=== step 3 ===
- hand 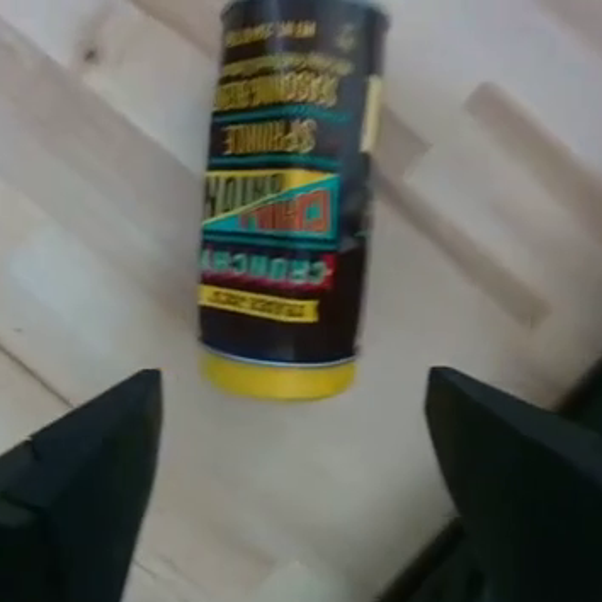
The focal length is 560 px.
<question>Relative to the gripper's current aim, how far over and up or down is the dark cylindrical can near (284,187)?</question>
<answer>left: 0.3 cm, up: 3.3 cm</answer>
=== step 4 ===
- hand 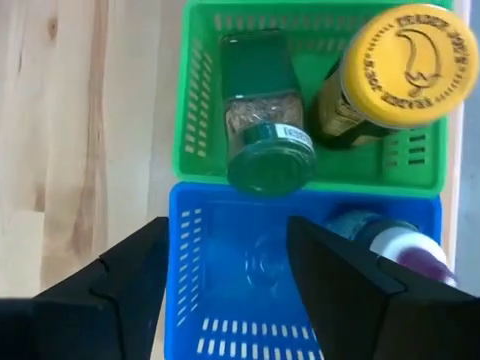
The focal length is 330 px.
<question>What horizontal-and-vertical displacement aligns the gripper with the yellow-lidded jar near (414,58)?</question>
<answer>right: 7.5 cm, up: 5.5 cm</answer>
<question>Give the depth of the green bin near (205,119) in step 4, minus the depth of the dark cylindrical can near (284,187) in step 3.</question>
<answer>8.9 cm</answer>
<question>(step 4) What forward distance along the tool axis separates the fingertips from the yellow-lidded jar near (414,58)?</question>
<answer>4.4 cm</answer>
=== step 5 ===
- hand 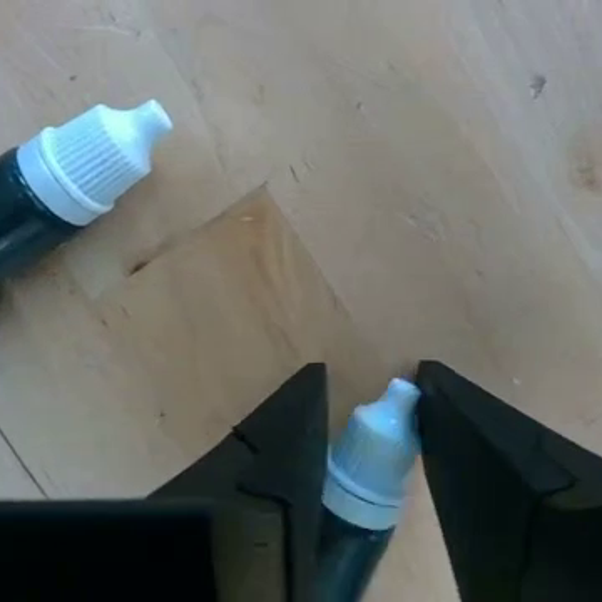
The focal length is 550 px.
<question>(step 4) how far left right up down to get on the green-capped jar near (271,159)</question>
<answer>right: 2.2 cm, up: 0.9 cm</answer>
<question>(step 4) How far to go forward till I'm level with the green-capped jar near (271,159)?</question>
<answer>5.4 cm</answer>
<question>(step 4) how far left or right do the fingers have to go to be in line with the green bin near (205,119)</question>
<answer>left: 1.0 cm</answer>
